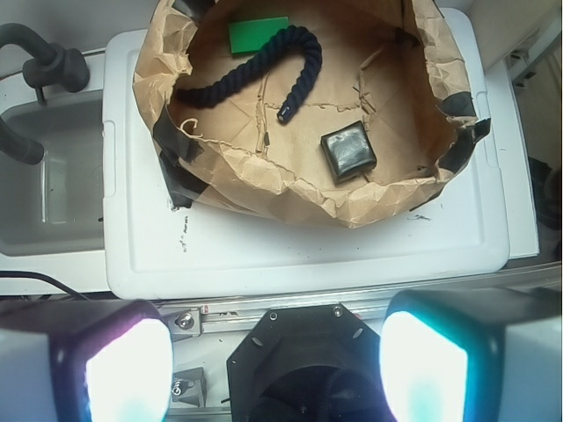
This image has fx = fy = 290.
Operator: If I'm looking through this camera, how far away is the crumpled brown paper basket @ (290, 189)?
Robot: about 0.175 m
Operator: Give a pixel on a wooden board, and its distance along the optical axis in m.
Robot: I don't see any wooden board in this image.
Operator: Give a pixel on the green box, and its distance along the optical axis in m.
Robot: (257, 32), 0.292 m
